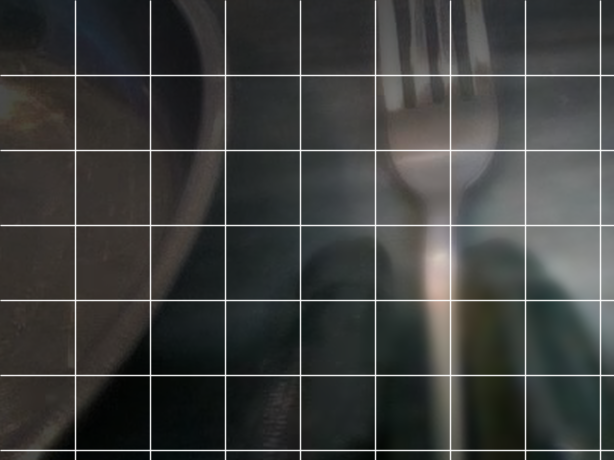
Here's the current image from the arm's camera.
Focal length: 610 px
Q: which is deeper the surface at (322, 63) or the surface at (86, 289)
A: The surface at (322, 63).
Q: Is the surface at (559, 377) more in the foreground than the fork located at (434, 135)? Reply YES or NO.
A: YES.
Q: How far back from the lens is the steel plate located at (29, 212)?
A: 4.9 inches.
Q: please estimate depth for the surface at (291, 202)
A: 4.5 inches.
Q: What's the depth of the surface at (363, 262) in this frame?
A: 3.8 inches.
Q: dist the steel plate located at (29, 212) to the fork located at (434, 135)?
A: 3.2 inches.
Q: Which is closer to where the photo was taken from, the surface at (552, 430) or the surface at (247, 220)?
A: The surface at (552, 430).
